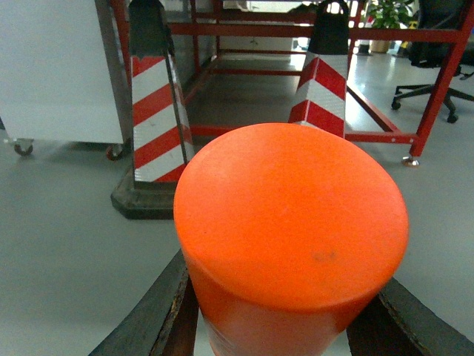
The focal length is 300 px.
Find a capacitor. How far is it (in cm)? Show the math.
Pixel: (290, 215)
Edges: (178, 239), (408, 239)
Span in the image = 408 - 178 = 230 px
True span ≈ 4.8 cm
Depth = focal length * true span / span in the image = 300 * 4.8 / 230 = 6.3 cm
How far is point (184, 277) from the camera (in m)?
0.077
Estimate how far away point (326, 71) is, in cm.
92.5
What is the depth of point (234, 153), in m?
0.067
